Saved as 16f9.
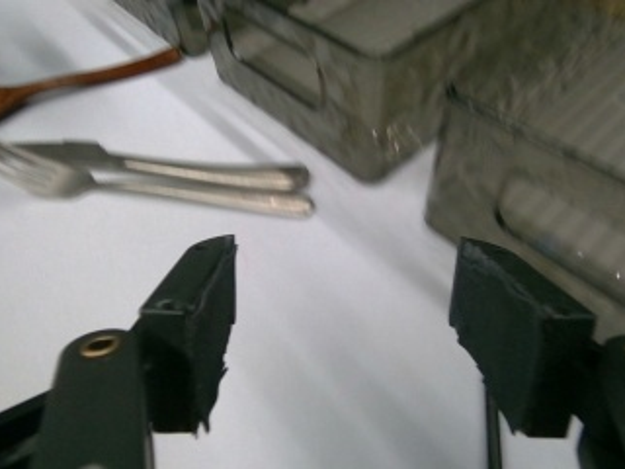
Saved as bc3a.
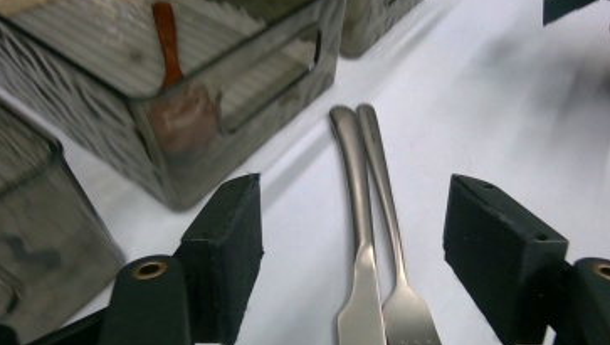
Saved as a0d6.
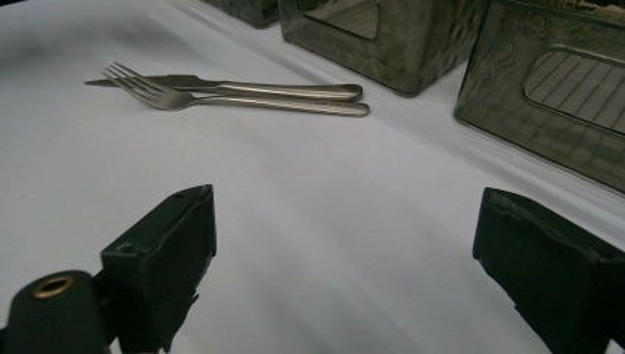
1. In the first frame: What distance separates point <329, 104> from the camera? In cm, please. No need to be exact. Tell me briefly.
Looks like 21 centimeters.
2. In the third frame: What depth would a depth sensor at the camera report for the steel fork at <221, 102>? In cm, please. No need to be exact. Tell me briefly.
Looks like 24 centimeters.
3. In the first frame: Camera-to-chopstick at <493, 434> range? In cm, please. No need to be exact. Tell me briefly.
Roughly 15 centimeters from the viewpoint.
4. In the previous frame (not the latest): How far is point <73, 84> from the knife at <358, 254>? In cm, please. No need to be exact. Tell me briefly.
Around 15 centimeters.
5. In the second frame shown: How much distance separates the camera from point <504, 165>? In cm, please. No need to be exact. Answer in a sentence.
Its depth is about 23 centimeters.
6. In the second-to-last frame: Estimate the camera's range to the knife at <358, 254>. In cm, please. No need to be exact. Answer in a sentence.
It's roughly 18 centimeters from the lens.
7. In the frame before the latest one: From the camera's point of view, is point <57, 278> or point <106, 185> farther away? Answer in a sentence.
It would be point <106, 185>.
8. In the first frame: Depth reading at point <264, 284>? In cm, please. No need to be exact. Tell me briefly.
Roughly 20 centimeters from the viewpoint.
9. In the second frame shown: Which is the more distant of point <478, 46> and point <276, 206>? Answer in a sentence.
It's point <478, 46>.
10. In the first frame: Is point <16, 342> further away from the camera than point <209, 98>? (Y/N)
N
